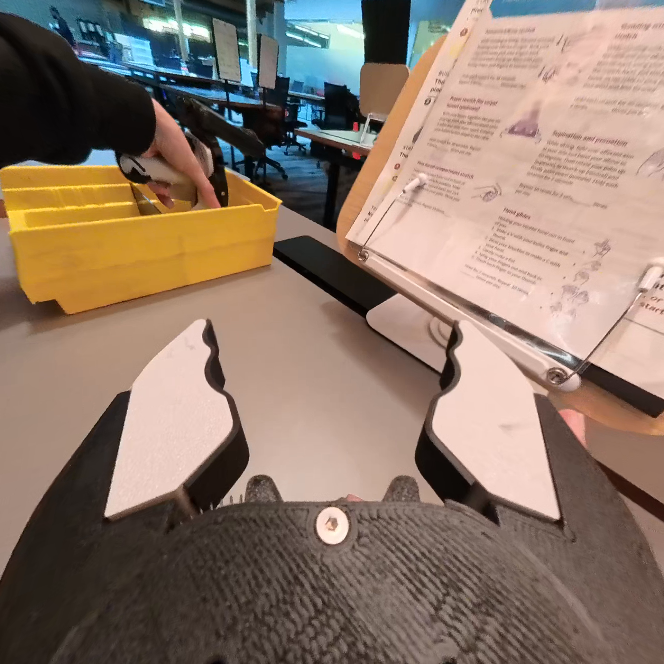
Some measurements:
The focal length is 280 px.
The scene depth at the spot at (x=544, y=326) is 8.0 in.
The scene depth at the spot at (x=13, y=556) is 1.9 in.
The scene depth at the spot at (x=625, y=447) is 11.0 in.
